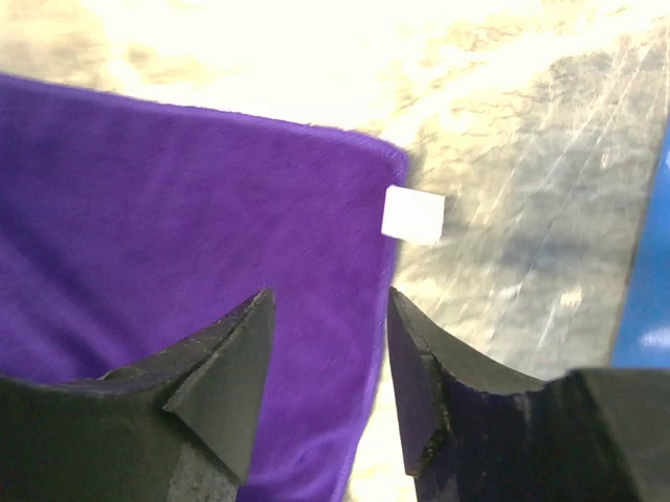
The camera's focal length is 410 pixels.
(1) Is the white tag on the left or right of the gripper as seen in the photo? Reply in plain English.
Solution: The lateral correction needed for the white tag is to the right.
(2) Tool tip moves 4 centimeters along its heading. Still short of the white tag afterwards? Write 1 for yes and 0 for no.
Solution: 1
